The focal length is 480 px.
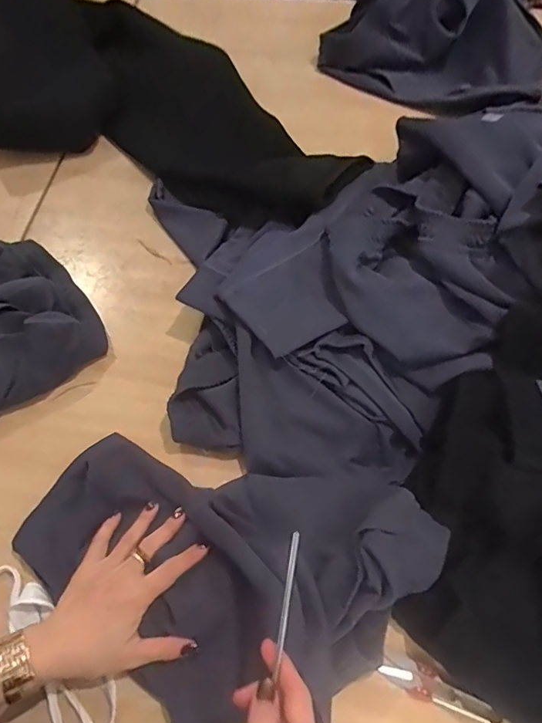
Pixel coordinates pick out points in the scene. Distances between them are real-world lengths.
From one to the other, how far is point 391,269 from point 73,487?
406 mm

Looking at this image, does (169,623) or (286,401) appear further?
(286,401)

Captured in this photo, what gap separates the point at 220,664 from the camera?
39.7 cm

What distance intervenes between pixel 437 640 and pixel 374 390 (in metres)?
0.23

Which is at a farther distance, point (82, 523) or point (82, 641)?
point (82, 523)

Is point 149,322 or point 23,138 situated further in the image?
point 23,138

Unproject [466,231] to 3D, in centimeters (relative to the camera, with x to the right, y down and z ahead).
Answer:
(19.5, -13.0, 53.2)

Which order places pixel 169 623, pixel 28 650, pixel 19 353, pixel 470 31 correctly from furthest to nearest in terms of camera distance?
pixel 470 31 > pixel 19 353 > pixel 169 623 > pixel 28 650

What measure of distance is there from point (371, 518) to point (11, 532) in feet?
1.15

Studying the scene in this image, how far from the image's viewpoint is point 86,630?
1.259 ft

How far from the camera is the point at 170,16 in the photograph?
0.91m

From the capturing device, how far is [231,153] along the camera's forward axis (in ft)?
2.17

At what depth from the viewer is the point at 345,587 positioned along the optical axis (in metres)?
0.40

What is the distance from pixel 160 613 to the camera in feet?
1.35

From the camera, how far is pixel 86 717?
0.38m

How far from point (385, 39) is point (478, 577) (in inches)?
30.52

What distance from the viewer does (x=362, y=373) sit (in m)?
0.50

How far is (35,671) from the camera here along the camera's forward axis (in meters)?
0.36

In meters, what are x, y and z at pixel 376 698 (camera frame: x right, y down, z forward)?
(0.088, 0.294, 0.411)

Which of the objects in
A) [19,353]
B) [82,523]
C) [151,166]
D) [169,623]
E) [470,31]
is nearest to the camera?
[169,623]

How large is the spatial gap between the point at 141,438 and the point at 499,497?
34.6cm

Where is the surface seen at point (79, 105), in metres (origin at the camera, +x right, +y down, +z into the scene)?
(-0.345, -0.448, 0.846)

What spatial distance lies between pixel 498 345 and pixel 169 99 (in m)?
0.59
